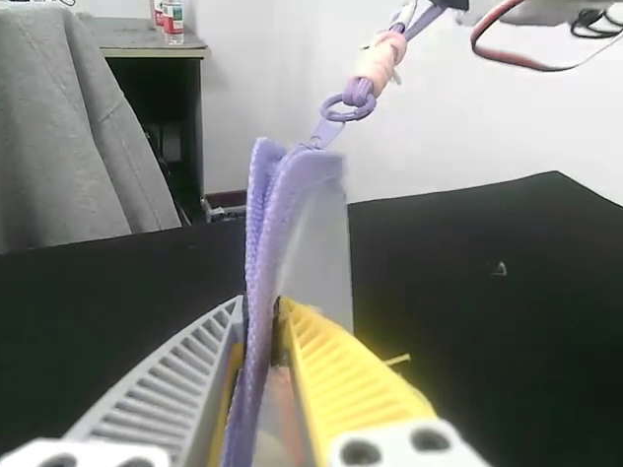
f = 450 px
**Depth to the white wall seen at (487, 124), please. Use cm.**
95.7 cm

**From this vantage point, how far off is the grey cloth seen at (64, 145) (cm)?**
48.4 cm

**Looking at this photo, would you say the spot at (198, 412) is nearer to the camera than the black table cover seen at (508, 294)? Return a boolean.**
true

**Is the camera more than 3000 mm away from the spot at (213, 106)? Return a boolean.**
false

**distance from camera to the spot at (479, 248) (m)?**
0.539 m

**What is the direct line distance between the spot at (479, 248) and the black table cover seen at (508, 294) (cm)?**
8.3 cm

